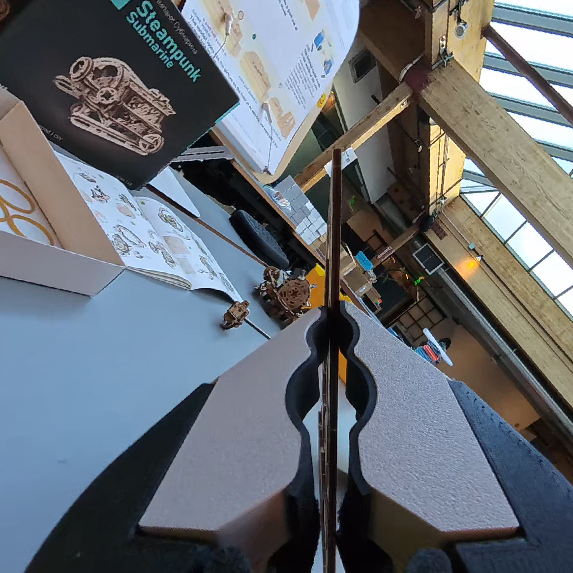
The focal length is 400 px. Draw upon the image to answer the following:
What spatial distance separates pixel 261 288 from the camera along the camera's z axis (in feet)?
2.143

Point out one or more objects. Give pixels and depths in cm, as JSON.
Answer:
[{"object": "panel", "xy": [333, 239], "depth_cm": 14.4}, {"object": "small built subassembly", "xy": [286, 293], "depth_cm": 66.7}, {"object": "open instruction booklet", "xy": [156, 234], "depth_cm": 45.2}]

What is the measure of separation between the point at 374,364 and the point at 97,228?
0.261 m

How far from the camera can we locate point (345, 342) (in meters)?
0.119

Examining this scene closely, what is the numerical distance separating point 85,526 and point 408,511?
5.3 centimetres

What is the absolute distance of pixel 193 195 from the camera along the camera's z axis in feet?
2.724

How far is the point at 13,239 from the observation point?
222 mm

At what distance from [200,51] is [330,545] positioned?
450mm

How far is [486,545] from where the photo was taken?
0.053 meters

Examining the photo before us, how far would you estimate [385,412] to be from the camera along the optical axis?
0.081 metres

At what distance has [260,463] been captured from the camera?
72 mm

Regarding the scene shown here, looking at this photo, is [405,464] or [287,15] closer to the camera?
[405,464]

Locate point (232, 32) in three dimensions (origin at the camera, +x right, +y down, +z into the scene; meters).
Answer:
(-0.058, -0.301, 0.552)

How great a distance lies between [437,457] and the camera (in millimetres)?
69

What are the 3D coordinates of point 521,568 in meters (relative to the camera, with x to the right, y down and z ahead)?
(0.035, 0.042, 0.049)

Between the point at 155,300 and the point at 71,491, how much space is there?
21.1 cm
